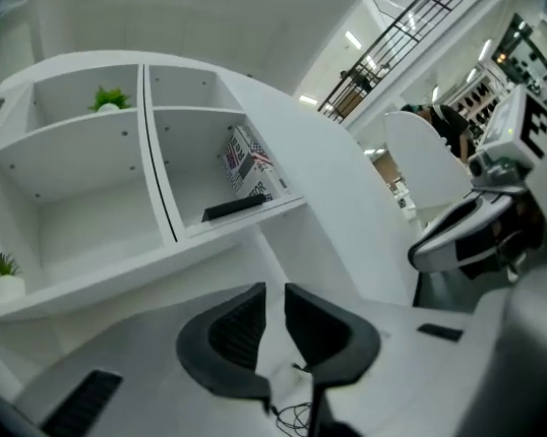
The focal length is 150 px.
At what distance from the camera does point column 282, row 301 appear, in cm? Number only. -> 51.8
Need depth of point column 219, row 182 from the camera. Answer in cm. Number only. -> 53.7
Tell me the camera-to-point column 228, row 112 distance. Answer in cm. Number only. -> 36.4
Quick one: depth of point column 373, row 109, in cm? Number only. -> 276.5
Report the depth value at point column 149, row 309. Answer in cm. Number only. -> 30.2
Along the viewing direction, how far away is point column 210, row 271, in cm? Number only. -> 44.1
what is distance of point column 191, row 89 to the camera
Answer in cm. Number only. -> 46.5
